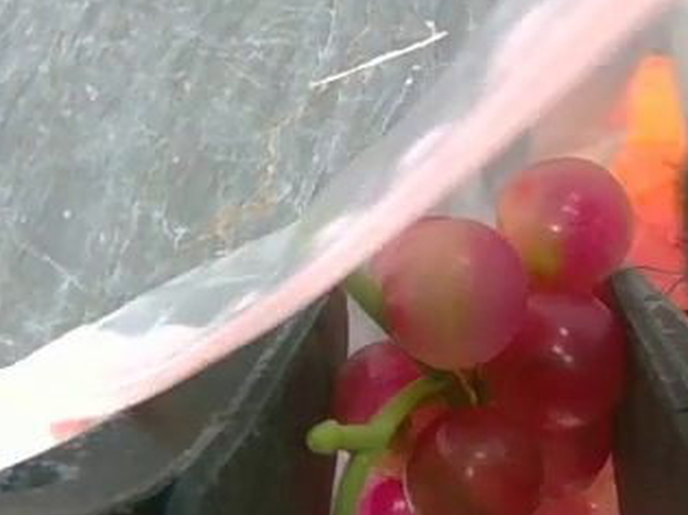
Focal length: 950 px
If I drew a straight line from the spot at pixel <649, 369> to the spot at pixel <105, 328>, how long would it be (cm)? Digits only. 36.7
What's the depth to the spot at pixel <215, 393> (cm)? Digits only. 9.9
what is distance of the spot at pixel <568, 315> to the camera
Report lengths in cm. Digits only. 12.3
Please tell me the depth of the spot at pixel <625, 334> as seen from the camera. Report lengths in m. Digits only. 0.122
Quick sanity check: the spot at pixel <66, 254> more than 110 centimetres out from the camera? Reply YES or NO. NO
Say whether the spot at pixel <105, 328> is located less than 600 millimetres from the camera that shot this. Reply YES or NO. YES
